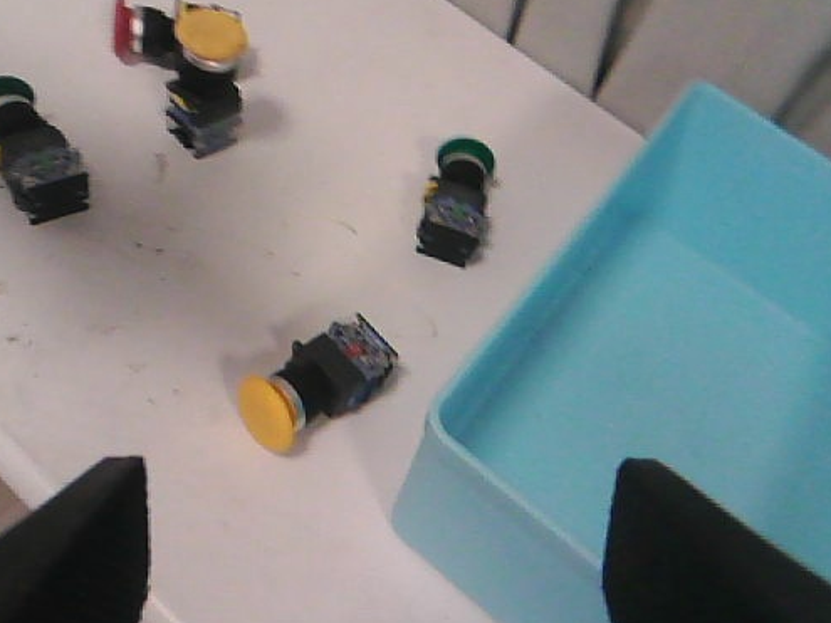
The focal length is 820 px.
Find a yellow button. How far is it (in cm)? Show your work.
Pixel: (267, 412)
Edges: (240, 386), (292, 438)
Size in pixels = √((292 − 240)² + (438 − 386)²) = 74 px
Real size ≈ 3.6 cm
Depth = focal length × real size / size in pixels = 820 × 3.6 / 74 = 39.9 cm
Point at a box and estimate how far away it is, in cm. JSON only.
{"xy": [726, 321], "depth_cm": 53.2}
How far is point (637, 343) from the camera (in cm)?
50.2
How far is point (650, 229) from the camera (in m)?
0.562
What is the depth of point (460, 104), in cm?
59.9
